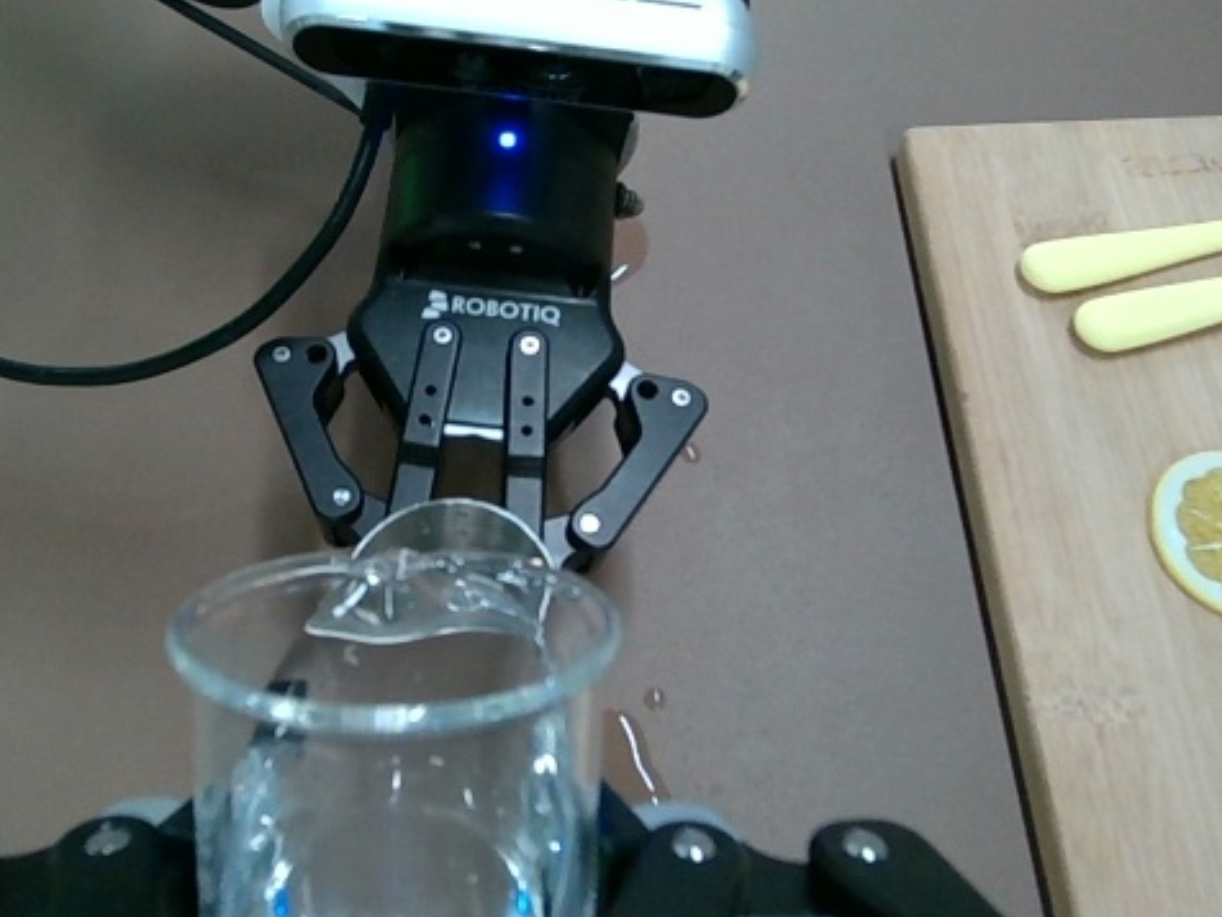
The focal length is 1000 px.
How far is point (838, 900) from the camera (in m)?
0.109
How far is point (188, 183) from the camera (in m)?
0.452
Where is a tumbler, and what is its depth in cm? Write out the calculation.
Location: (394, 797)
Endpoints: (196, 773), (591, 773)
Size in the image = 591 − 196 = 395 px
True size ≈ 4.8 cm
Depth = focal length × true size ÷ size in the image = 1000 × 4.8 ÷ 395 = 12.2 cm
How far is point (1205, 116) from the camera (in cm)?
42.8
